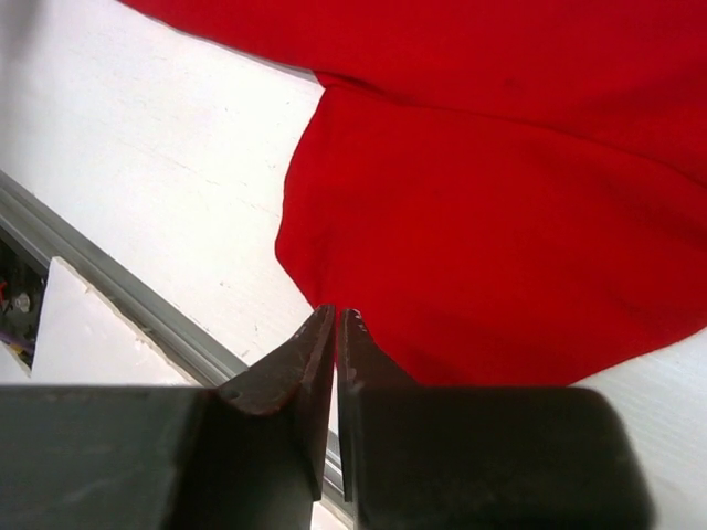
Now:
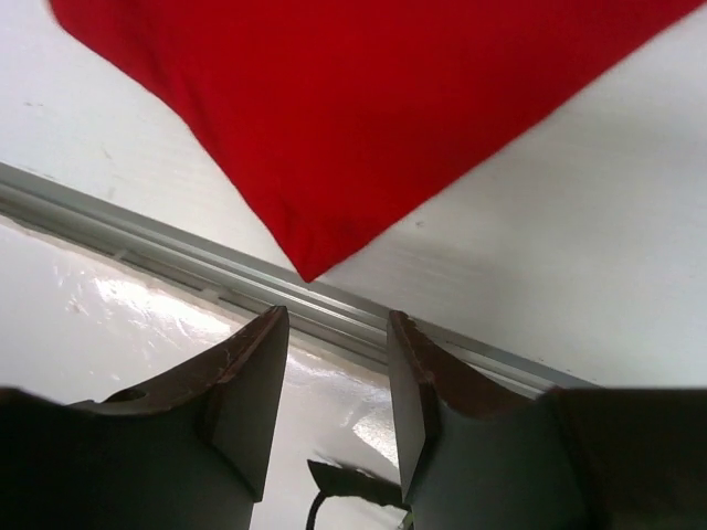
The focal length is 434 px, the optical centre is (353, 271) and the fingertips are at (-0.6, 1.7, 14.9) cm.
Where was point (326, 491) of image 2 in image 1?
out of view
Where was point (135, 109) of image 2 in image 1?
[291, 308]
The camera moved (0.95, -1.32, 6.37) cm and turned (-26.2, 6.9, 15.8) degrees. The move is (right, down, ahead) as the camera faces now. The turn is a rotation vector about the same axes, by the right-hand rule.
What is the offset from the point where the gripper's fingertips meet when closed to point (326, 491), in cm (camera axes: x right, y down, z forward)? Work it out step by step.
Match in image 1: out of view, so can't triangulate
Depth by eye ~ 25.5 cm
Right of the camera ~ -1.6 cm
Down from the camera ~ 13.1 cm
From the fingertips = (right, down, depth) - fingertips = (-1.6, 13.1, 25.5) - (-0.6, 1.7, 14.9) = (-1.0, 11.4, 10.6) cm
Would the fingertips close on that exact spot? no
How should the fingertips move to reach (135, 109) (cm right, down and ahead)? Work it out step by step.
Match in image 1: (291, 308)
Lens distortion: small
With the camera's turn undone = (291, 308) rotated by (26.2, -6.9, -15.8) degrees = (215, 128)
Disparity in x = 215 - 135 = 80 px
Pixels from centre = 215 - 353 = -138 px
Depth = (focal length * move right - pixels from centre * move ahead) / disparity = (434 * 0.95 - (-138) * 6.37) / 80 = (412.3 - (-879.06)) / 80 = 1291.36 / 80 = 16.1 cm
Right of the camera = (x - centre x) * depth / focal length = (135 - 353) * 16.1 / 434 = -8.1 cm
Down from the camera = (y - centre y) * depth / focal length = (109 - 271) * 16.1 / 434 = -6.0 cm
From the fingertips = (right, down, depth) - fingertips = (-8.1, -6.0, 16.1) - (-0.6, 1.7, 14.9) = (-7.5, -7.7, 1.2) cm
Would the fingertips close on that exact spot? no
